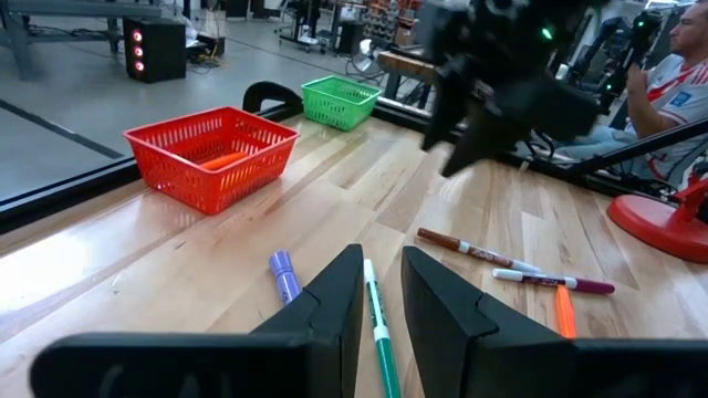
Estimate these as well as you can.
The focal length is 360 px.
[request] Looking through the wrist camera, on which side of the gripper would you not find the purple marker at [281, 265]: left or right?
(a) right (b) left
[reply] a
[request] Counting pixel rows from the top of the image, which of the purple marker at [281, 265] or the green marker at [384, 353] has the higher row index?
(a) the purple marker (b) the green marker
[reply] b
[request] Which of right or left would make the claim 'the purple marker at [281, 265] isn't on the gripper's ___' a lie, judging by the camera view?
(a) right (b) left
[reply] b
